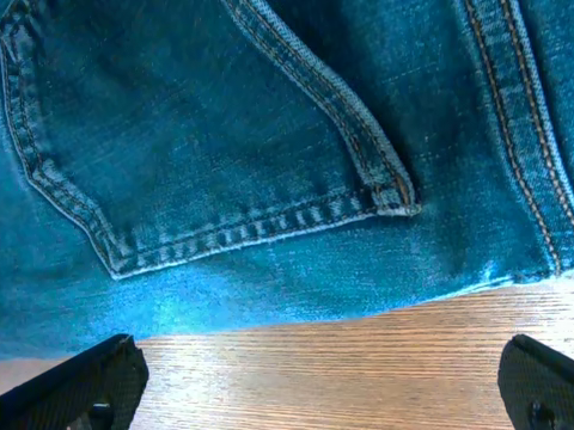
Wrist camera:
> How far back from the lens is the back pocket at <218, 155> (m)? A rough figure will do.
0.16 m
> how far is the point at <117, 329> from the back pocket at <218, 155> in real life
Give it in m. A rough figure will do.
0.12 m
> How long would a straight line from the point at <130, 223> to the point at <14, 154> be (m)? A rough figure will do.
0.08 m
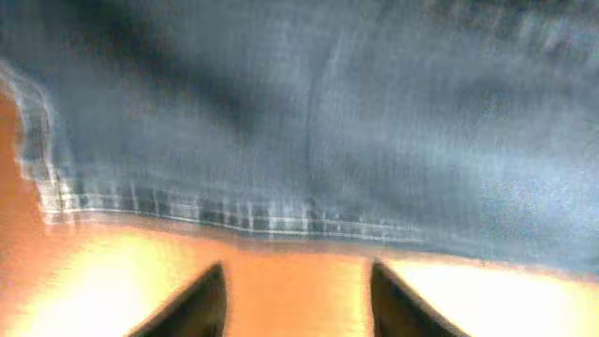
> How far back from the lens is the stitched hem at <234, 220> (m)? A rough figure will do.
0.18 m
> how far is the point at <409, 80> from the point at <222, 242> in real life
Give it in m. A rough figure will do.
0.14 m
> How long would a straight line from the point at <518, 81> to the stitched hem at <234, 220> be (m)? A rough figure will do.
0.18 m
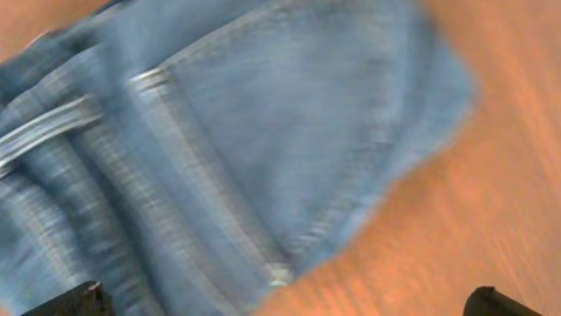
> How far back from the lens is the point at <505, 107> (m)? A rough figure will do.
0.38 m
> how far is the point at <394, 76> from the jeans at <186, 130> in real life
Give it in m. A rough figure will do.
0.15 m
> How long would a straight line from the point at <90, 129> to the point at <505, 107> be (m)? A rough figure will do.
0.37 m
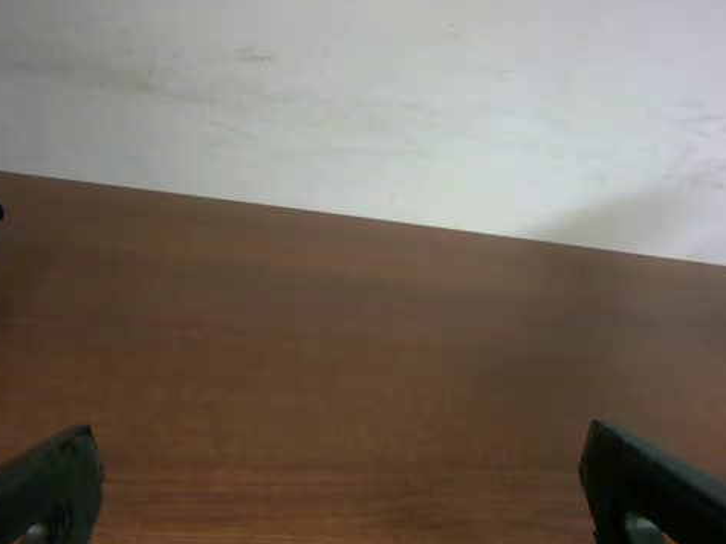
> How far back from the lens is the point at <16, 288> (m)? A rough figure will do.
0.39 m
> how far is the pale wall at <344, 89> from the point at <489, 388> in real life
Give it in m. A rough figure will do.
0.36 m
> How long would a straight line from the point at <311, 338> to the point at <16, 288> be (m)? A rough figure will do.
0.24 m
